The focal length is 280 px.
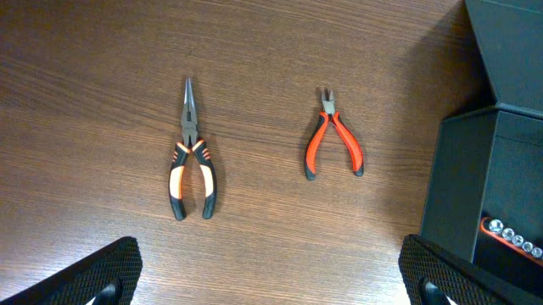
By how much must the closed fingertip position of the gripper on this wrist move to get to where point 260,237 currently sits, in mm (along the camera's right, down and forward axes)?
(-12, 67, 233)

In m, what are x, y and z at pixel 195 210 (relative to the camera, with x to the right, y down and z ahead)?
(-0.091, 0.069, 0.328)

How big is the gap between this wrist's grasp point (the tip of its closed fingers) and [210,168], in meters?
0.232

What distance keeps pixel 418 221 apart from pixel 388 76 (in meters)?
0.184

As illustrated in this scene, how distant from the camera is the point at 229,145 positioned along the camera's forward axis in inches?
13.13

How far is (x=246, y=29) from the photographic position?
0.343 m

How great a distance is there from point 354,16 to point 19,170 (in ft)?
1.473

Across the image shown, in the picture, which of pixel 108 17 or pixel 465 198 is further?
pixel 108 17

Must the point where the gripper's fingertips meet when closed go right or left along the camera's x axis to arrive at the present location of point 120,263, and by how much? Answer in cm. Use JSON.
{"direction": "left", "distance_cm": 4.5}

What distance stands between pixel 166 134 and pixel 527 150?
449 mm

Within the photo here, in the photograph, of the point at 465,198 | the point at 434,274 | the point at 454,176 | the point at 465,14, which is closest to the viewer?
the point at 434,274

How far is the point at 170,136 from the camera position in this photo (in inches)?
13.07

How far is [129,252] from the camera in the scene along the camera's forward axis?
0.089 metres

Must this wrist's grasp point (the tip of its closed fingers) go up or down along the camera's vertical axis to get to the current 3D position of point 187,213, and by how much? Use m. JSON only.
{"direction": "down", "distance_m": 0.039}

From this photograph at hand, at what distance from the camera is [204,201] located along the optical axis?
0.329 metres

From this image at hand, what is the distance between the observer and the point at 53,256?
1.048 feet

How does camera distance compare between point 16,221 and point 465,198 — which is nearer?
point 465,198

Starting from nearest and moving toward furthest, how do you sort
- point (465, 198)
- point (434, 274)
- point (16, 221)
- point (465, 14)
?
1. point (434, 274)
2. point (465, 198)
3. point (16, 221)
4. point (465, 14)

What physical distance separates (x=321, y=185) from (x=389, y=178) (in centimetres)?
8.4

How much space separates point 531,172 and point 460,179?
0.136m

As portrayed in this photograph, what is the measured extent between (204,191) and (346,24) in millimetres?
273

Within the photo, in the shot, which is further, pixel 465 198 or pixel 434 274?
pixel 465 198

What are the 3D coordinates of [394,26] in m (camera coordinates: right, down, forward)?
(0.156, -0.162, 0.349)

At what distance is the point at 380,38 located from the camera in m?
0.348

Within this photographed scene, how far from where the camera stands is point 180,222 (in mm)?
327

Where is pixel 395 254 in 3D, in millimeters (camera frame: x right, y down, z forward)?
(150, 124, 333)

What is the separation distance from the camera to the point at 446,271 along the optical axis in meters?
0.071
